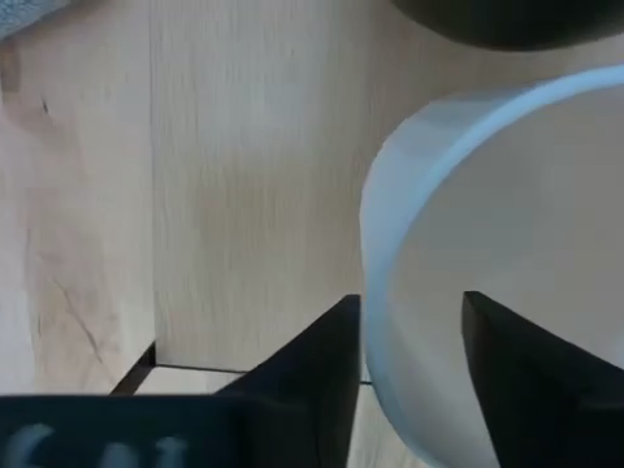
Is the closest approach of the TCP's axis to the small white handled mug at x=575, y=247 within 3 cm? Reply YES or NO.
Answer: NO
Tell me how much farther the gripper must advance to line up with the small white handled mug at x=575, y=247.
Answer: Still 5.1 cm.
